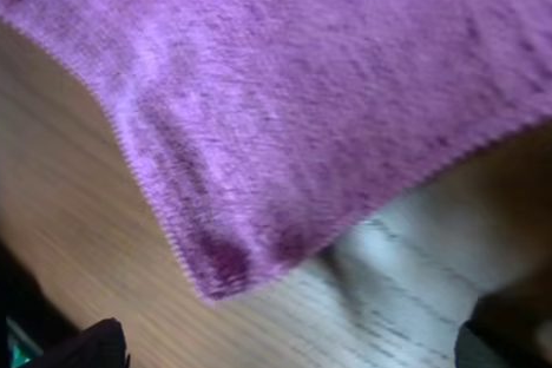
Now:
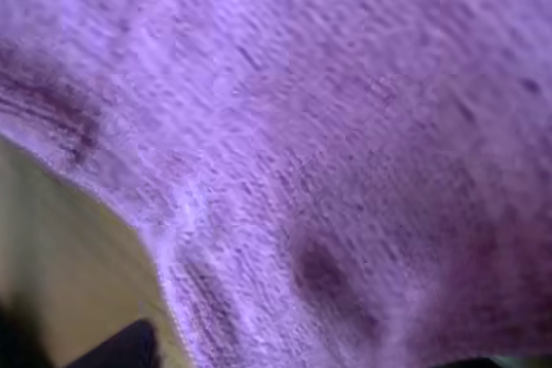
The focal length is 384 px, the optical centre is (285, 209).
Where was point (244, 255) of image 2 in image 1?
[211, 98]
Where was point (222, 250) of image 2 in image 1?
[187, 96]
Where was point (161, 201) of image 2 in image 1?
[116, 51]
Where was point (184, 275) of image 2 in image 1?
[147, 125]
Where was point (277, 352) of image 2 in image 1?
[247, 194]
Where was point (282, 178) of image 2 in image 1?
[251, 6]
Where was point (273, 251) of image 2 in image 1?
[241, 90]
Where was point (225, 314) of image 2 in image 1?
[192, 164]
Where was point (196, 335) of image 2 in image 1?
[161, 186]
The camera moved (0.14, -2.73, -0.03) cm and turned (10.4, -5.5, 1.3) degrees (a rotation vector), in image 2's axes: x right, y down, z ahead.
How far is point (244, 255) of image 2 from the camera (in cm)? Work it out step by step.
In image 1: (211, 98)
Lens distortion: small
Corrected for the turn = (211, 98) rotated by (-10.4, 5.5, -1.3) degrees = (249, 173)
Disparity in y = 173 - 255 = -82 px
Pixels from centre = 173 - 209 = -36 px
Depth = (focal length × move down - pixels from centre × move ahead) / disparity = (384 × (-2.73) - (-36) × (-0.03)) / (-82) = (-1048.32 - 1.08) / (-82) = -1049.4 / (-82) = 12.8 cm
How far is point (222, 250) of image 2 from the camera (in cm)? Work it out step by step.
In image 1: (187, 96)
Lens distortion: small
Corrected for the turn = (187, 96) rotated by (-10.4, 5.5, -1.3) degrees = (227, 172)
Disparity in y = 172 - 250 = -78 px
Pixels from centre = 172 - 209 = -37 px
Depth = (focal length × move down - pixels from centre × move ahead) / disparity = (384 × (-2.73) - (-37) × (-0.03)) / (-78) = (-1048.32 - 1.11) / (-78) = -1049.43 / (-78) = 13.5 cm
